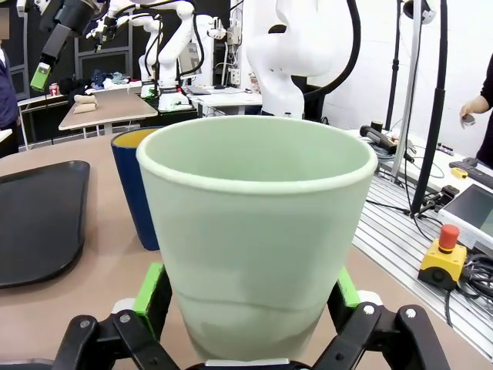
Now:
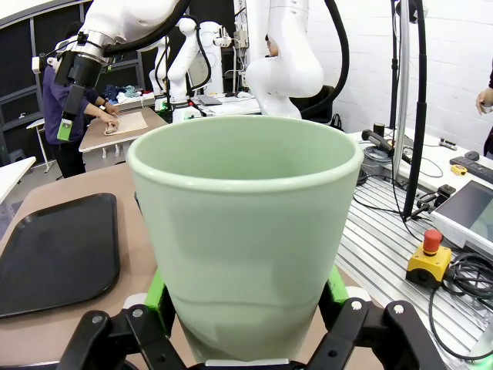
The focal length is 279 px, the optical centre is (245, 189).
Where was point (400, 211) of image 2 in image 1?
[403, 208]
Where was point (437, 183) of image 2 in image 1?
[440, 183]
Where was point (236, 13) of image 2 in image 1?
[232, 6]
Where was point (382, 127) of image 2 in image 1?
[380, 125]
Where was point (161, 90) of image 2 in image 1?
[149, 76]
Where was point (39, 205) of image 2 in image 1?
[5, 172]
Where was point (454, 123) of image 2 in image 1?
[446, 134]
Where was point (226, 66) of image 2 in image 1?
[217, 60]
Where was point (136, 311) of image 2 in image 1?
on the gripper
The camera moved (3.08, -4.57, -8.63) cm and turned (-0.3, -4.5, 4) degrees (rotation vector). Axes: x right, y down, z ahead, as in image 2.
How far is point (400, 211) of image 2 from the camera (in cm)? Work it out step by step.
Same point in image 1: (403, 208)
Lens distortion: too large to triangulate
Depth ≈ 71.5 cm
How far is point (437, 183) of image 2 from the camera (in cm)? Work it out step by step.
Same point in image 1: (440, 183)
Lens distortion: too large to triangulate
Depth ≈ 74.9 cm
